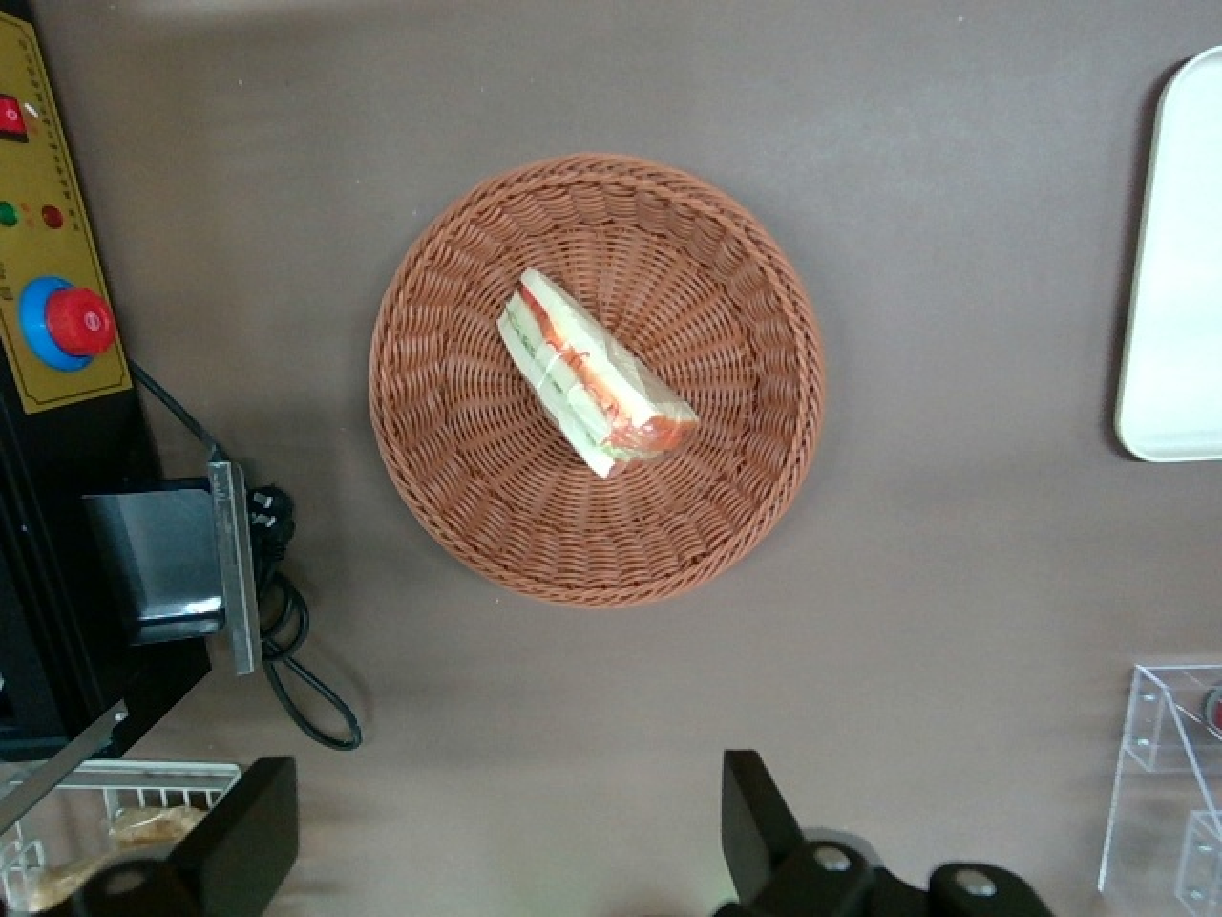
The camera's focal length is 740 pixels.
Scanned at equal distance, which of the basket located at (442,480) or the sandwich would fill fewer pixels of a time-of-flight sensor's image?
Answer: The sandwich
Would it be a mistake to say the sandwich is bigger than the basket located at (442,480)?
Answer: Yes
